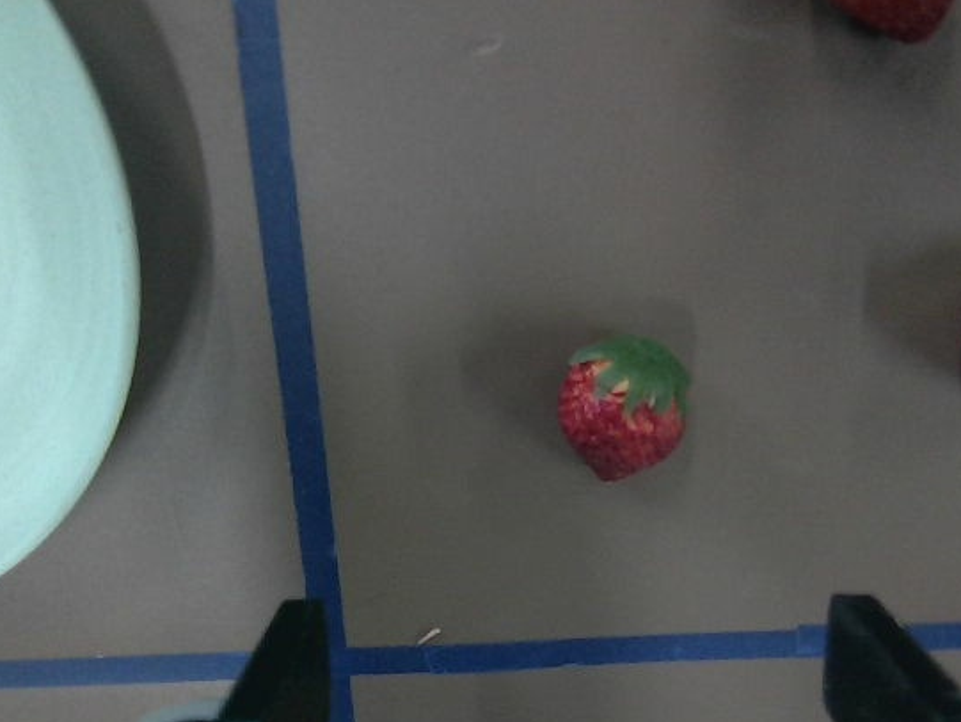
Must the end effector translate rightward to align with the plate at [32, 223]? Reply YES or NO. NO
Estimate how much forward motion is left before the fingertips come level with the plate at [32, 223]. Looks like 0.041 m.
